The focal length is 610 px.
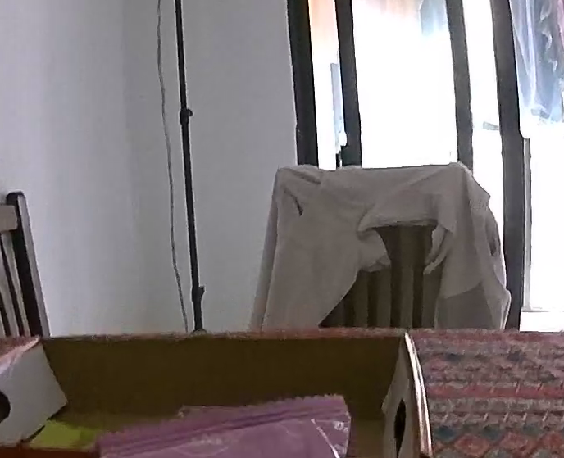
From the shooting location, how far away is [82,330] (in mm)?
1670

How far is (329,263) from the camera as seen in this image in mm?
1329

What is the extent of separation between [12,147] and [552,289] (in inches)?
125.08

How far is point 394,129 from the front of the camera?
87.60 inches

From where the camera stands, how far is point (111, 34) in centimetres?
199.8

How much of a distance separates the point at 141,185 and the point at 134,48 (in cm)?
50.2

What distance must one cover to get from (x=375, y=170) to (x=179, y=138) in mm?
821

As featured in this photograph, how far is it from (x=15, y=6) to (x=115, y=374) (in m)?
1.229

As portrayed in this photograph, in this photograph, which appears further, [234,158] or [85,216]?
[234,158]

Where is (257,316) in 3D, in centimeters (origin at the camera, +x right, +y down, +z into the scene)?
(-5.6, 20.1, 139.2)

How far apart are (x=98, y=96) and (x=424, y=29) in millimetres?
1208

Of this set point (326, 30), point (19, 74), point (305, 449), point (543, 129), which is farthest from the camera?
point (543, 129)

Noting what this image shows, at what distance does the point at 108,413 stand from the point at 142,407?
34 millimetres

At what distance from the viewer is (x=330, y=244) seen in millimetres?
1332

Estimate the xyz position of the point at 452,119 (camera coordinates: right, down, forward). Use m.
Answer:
(0.620, -0.425, 2.178)

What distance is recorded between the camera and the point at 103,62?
1.921 m

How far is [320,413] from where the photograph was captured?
0.154 metres

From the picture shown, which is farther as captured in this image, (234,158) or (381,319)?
(234,158)

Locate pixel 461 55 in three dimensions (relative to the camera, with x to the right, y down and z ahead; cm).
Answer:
(65.9, -67.0, 214.5)

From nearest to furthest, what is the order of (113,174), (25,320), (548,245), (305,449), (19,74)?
(305,449) → (25,320) → (19,74) → (113,174) → (548,245)

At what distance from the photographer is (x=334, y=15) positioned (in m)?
2.145

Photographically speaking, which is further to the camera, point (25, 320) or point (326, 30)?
point (326, 30)

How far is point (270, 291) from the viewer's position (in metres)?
1.349
